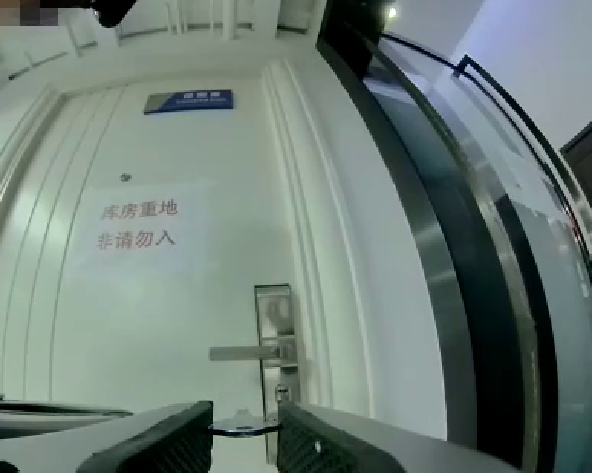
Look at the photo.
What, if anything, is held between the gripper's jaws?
The gripper doesn't appear to be holding anything.
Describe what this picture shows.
A gripper points toward a closed white door with a metal lever handle, a blue sign and a paper notice in red Chinese characters, with dark-framed glass panels to the right.
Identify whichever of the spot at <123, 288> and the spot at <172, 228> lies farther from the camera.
The spot at <172, 228>
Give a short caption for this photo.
Closed white door with lever handle
